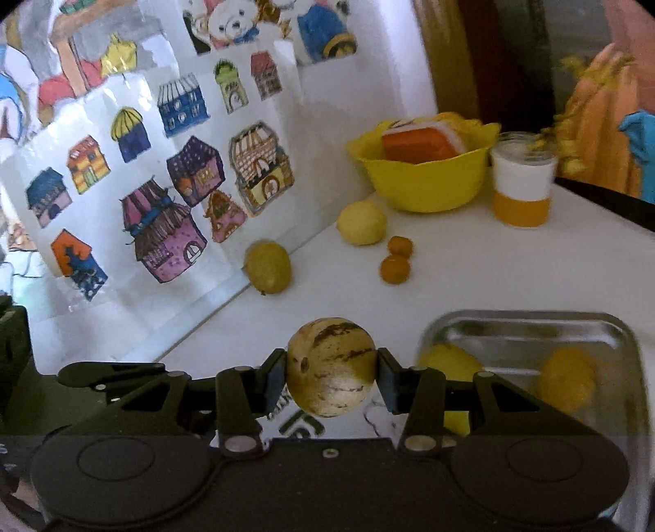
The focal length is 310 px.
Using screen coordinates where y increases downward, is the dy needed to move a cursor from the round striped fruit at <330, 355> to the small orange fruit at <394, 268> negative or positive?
Negative.
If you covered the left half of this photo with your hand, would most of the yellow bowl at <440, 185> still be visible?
Yes.
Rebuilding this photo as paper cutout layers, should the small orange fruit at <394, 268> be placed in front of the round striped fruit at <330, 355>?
No.
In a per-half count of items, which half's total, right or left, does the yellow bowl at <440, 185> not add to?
Left.
